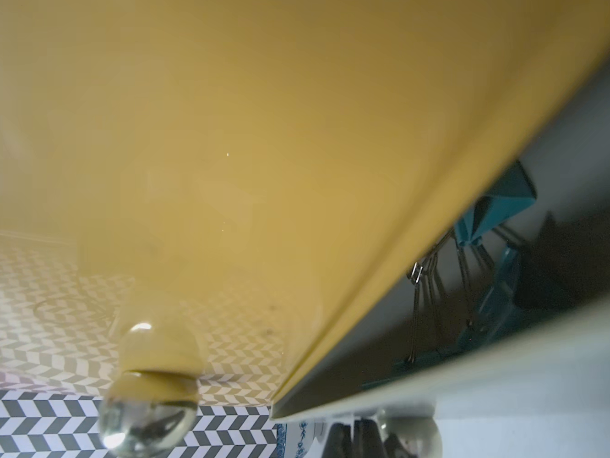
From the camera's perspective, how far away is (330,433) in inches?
3.02

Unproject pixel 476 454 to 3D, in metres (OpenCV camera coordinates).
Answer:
(0.078, 0.095, 0.128)

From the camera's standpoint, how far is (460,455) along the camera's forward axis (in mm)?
136

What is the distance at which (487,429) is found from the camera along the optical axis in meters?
0.125

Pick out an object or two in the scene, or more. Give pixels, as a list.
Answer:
- knob (413, 449)

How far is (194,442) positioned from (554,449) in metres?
0.690

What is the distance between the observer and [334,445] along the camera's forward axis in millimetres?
73

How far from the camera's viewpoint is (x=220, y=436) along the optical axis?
62.9 cm

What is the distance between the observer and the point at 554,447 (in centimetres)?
9.8

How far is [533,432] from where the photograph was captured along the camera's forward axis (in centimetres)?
10.6

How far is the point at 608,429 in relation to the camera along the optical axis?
8.5cm

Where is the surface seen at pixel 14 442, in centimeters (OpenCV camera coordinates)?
(-50.7, 34.9, 54.4)
